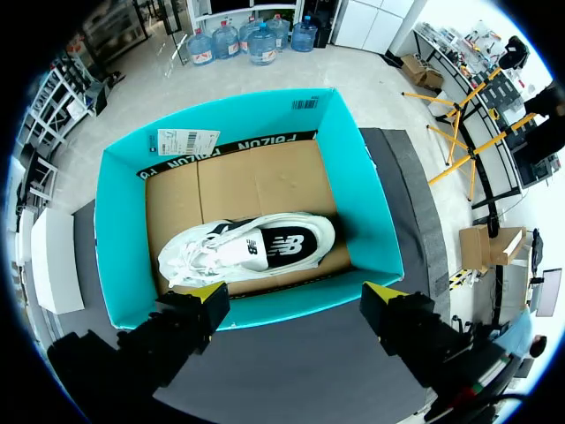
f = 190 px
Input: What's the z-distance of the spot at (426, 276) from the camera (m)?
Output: 0.354 metres
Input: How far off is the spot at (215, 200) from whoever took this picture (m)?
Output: 0.327 metres
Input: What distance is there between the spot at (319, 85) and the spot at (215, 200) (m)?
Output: 1.655 metres
